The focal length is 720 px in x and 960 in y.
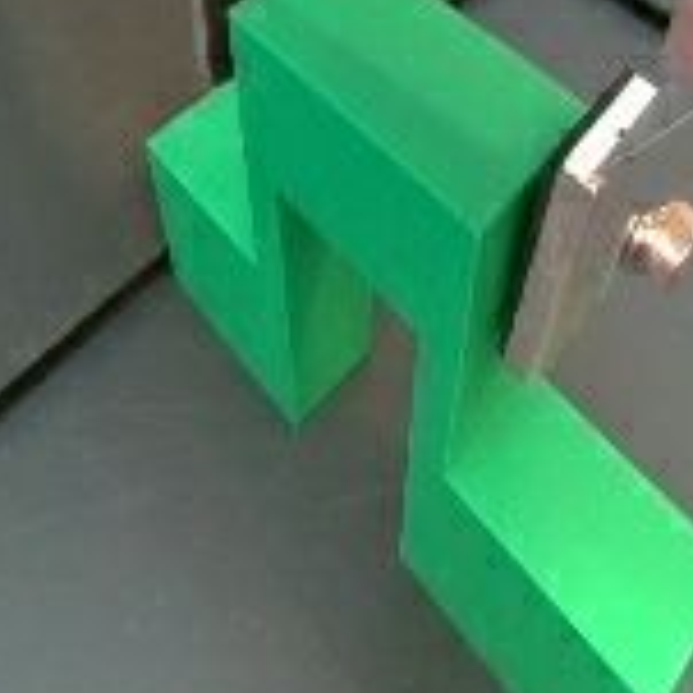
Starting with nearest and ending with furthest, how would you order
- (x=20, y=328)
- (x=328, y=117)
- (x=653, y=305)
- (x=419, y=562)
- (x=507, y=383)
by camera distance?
(x=328, y=117) → (x=507, y=383) → (x=419, y=562) → (x=20, y=328) → (x=653, y=305)

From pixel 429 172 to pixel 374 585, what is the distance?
10.0 centimetres

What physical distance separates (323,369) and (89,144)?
0.088 metres

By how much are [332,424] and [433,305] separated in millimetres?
89

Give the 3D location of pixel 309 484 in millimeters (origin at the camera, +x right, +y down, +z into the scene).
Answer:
(-10, 28, 200)

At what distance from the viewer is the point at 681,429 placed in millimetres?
207

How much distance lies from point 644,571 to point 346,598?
0.074 metres

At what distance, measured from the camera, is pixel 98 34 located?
0.700ft

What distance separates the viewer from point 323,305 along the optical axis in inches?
7.37

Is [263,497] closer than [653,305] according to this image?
Yes

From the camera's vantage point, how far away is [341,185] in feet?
0.427

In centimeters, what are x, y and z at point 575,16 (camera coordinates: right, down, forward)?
(9.5, -10.3, 29.6)

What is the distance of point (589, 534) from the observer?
0.145m

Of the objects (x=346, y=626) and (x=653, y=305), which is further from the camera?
(x=653, y=305)

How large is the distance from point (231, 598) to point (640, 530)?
0.099m

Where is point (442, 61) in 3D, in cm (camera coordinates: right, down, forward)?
(1.7, -3.7, 12.4)

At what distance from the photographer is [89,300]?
0.215m

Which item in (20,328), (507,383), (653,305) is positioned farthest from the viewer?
(653,305)

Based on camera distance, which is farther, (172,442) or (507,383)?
(172,442)

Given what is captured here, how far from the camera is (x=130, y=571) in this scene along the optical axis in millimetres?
188

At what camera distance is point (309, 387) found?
20.2cm

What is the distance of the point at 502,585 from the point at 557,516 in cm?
1.7

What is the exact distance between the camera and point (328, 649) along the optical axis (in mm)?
179
